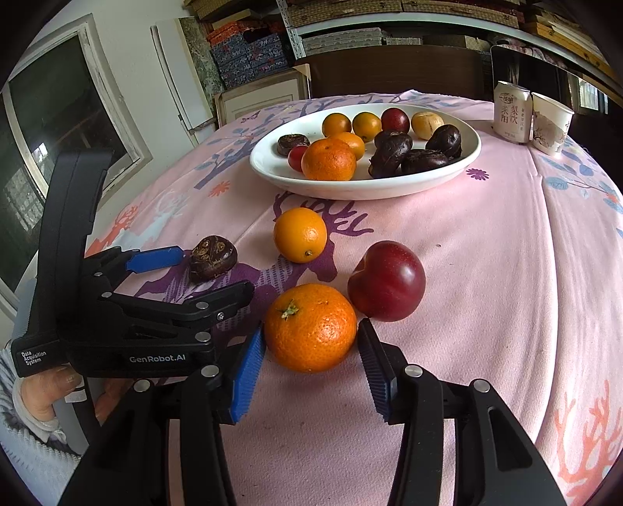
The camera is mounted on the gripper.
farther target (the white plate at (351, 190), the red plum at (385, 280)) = The white plate.
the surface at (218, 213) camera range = 24.3 centimeters.
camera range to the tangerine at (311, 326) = 9.7 centimeters.
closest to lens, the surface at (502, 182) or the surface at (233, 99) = The surface at (502, 182).
